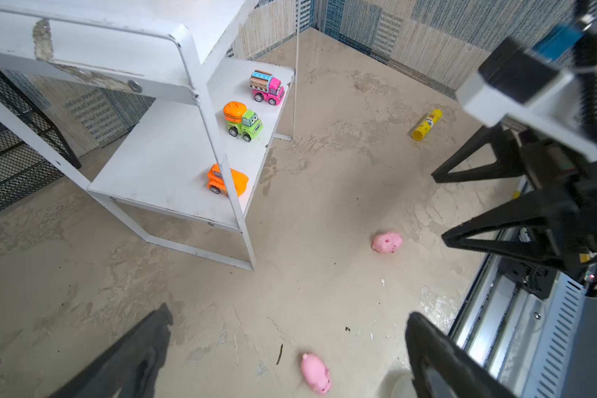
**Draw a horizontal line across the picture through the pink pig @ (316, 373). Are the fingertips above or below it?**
Above

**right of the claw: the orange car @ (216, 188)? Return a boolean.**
False

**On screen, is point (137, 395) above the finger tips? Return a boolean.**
False

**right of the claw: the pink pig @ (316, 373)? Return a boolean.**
True

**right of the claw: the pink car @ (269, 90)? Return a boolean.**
False

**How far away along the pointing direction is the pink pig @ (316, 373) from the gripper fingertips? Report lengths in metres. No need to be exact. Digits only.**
0.12

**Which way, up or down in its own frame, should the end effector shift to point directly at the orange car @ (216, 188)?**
down

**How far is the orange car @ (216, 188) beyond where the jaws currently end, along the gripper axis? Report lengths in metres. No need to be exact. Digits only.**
0.20

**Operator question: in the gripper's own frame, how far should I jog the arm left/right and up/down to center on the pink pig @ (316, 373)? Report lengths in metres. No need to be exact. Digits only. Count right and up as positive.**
0.04, -0.26

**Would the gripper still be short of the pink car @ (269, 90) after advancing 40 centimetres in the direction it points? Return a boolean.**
False

